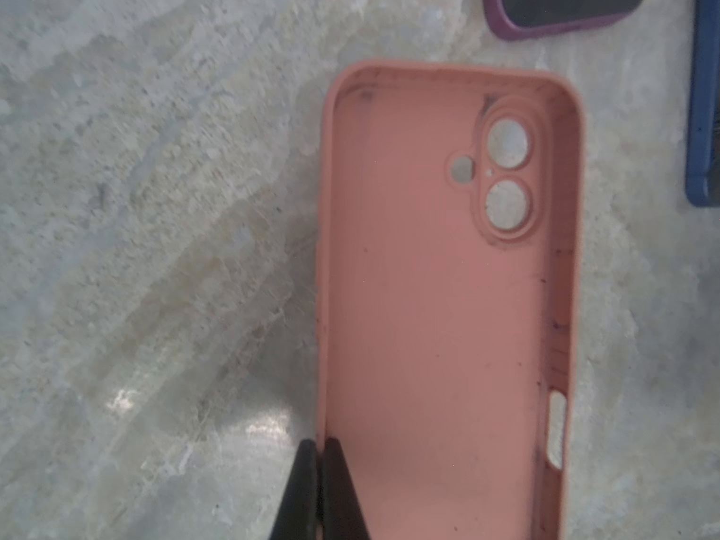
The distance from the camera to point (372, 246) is 4 in.
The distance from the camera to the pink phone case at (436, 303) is 4 in.
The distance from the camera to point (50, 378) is 4 in.
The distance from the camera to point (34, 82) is 3 in.
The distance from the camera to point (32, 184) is 3 in.
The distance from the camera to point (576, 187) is 4 in.
